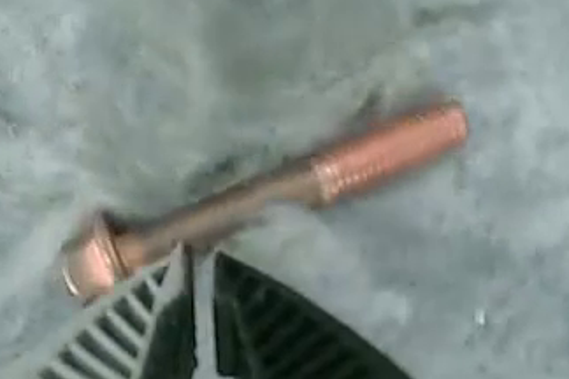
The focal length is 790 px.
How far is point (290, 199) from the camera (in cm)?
14.3
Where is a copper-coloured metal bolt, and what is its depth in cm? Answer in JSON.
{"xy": [264, 192], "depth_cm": 14.3}
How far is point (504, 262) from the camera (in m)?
0.150
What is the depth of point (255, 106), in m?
0.146
